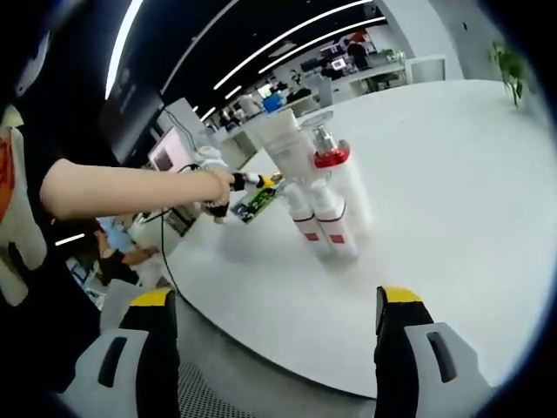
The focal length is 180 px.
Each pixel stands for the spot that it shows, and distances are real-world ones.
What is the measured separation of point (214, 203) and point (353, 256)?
246 mm

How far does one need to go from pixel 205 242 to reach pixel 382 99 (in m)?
0.92

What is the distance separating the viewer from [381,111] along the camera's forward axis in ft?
1.75

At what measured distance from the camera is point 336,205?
0.566ft

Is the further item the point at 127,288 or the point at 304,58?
the point at 304,58

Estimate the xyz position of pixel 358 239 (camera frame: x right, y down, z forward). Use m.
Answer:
(0.116, 0.040, 0.240)

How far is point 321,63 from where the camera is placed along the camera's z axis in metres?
3.73

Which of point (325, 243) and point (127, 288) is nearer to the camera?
point (325, 243)

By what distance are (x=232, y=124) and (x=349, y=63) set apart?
3.53 m

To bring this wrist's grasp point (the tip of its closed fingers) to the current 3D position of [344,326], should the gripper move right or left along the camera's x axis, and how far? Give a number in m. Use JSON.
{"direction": "right", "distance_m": 0.063}

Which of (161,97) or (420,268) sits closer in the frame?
(420,268)

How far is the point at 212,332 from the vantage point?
251mm

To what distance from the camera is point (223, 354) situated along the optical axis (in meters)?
0.21

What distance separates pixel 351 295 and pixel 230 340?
0.631 ft

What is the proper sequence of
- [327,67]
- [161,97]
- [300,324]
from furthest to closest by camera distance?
[327,67], [161,97], [300,324]

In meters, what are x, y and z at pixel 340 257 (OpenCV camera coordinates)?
(0.089, 0.064, 0.235)

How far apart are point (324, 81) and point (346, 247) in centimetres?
225.0

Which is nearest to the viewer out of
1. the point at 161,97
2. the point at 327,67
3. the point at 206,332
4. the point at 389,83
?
the point at 206,332

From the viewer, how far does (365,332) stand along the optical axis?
0.468 ft

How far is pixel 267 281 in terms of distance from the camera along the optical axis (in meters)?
0.27

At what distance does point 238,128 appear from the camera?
3450 mm

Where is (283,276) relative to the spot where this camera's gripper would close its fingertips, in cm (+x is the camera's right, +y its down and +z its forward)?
(0.0, 4.4, 13.7)

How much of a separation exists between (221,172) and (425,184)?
0.36 meters

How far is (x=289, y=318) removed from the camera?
0.675 ft

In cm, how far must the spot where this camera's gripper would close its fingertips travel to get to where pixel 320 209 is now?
8.3

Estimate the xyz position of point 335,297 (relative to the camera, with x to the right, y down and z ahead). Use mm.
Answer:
(72, 104, 195)

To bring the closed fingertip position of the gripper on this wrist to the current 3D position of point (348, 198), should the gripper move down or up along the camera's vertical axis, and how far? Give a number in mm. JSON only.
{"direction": "up", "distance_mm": 69}
